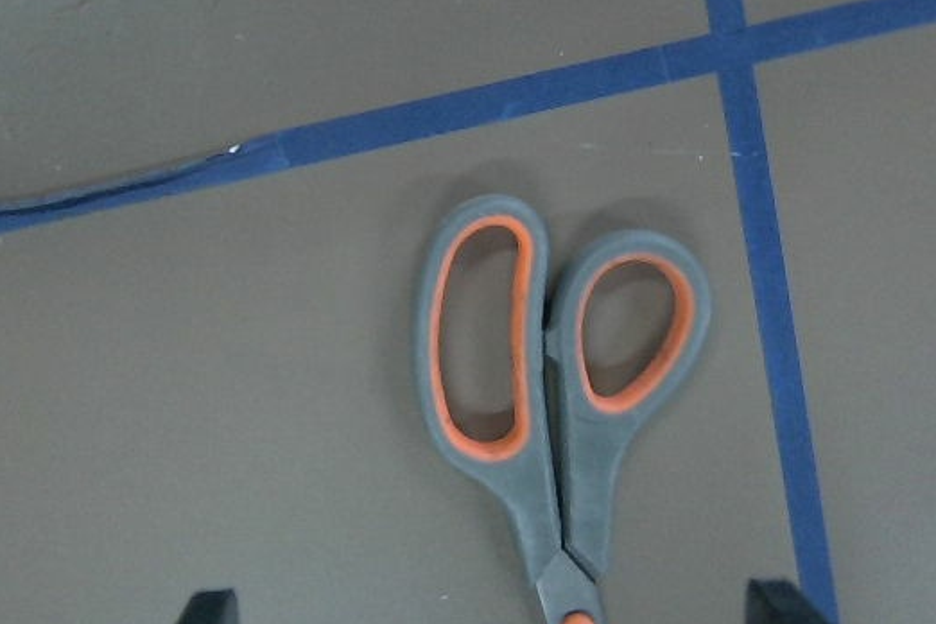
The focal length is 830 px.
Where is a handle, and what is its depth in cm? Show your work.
Pixel: (511, 465)
Edge pixels: (419, 392), (543, 386)
Span in the image = sqrt((543 - 419)^2 + (392 - 386)^2) = 124 px
Physical span ≈ 3.3 cm
Depth = focal length * physical span / span in the image = 830 * 3.3 / 124 = 22.1 cm
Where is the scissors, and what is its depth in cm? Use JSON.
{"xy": [558, 513], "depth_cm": 22.4}
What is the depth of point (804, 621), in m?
0.128
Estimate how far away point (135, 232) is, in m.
0.213
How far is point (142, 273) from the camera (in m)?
0.214
